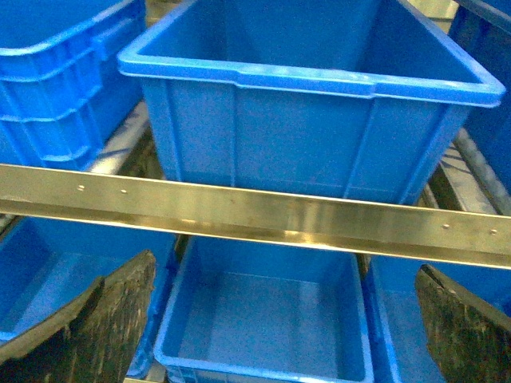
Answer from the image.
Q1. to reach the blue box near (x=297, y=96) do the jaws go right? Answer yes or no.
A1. Yes.

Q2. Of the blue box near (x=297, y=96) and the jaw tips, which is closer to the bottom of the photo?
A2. The jaw tips are closer to the bottom edge than the blue box near (x=297, y=96).

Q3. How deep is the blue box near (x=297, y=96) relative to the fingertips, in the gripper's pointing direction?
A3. Still 22.8 centimeters.

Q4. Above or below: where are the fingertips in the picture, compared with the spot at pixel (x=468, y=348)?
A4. The fingertips appear above the spot at pixel (x=468, y=348) in the picture.

